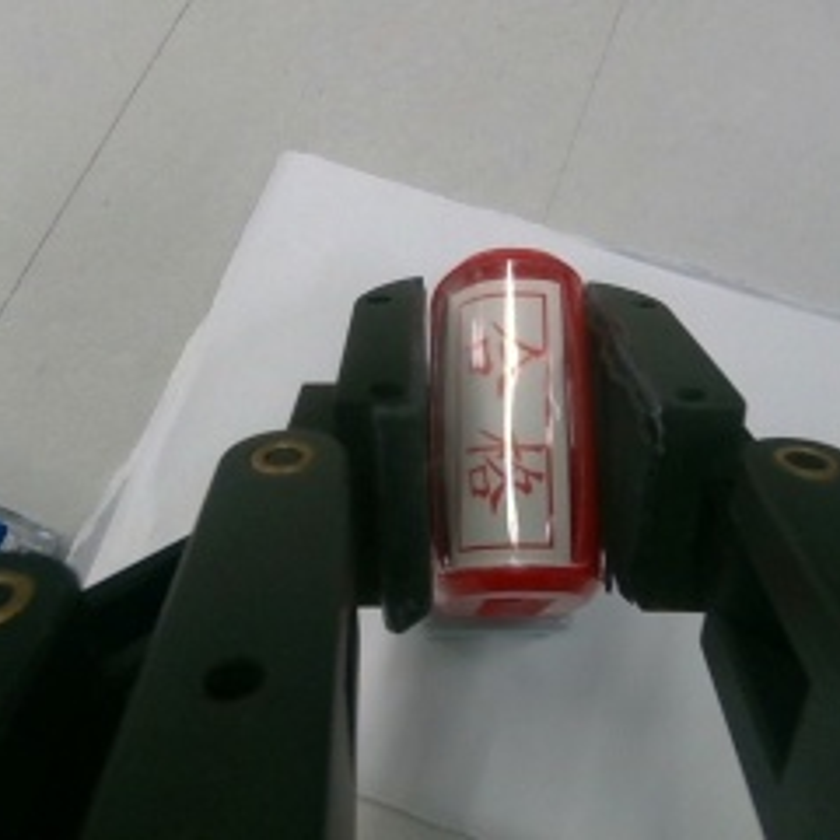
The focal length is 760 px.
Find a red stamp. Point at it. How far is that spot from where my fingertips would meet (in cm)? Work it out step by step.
Where the fingertips would meet: at (485, 387), depth ≈ 10.8 cm
Red stamp: at (512, 435), depth ≈ 9.9 cm
Ahead = object depth − fingertip depth = 9.9 − 10.8 = -0.9 cm
Right of the fingertips ≈ 0.3 cm
Down from the fingertips ≈ 0.7 cm
Straight-line distance = √(ahead² + right² + down²) = √((-0.9)² + 0.3² + 0.7²) = 1.2 cm
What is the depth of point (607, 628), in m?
0.13
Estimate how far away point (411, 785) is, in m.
0.12
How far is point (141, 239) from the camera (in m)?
0.15
